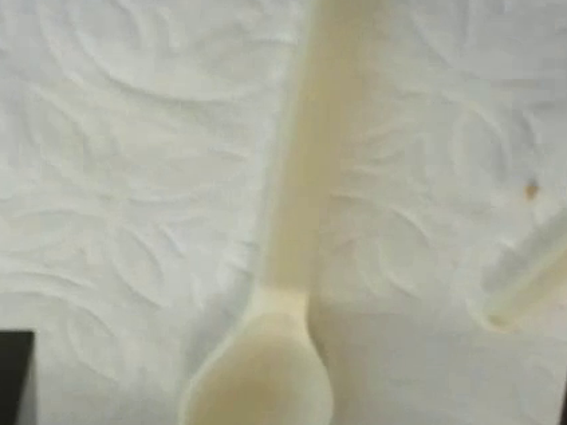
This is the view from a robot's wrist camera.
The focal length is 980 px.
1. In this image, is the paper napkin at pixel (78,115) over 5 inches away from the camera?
yes
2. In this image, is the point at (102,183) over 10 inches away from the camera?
no
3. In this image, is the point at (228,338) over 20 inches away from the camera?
no
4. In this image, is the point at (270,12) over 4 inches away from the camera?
yes
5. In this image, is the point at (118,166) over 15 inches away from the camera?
no
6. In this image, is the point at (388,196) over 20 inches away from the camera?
no
